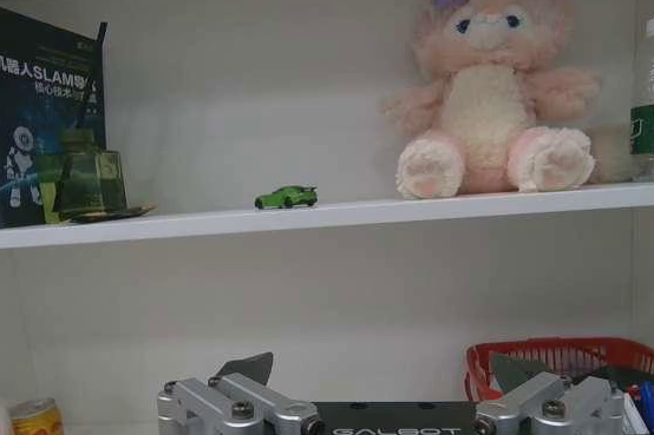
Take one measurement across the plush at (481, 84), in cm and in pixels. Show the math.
Real span ≈ 20.6 cm
Edge pixels: (414, 89), (597, 78)
Span in pixels = √((597 - 414)² + (89 - 78)²) = 183 px
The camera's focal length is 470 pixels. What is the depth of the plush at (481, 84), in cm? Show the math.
Distance = focal length · real span / span in pixels = 470 · 20.6 / 183 = 52.9 cm
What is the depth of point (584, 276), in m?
0.686
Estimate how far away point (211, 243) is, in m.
0.719
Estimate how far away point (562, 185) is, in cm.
45.7
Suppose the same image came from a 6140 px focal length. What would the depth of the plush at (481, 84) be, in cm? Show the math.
Distance = focal length · real span / span in pixels = 6140 · 20.6 / 183 = 691.2 cm
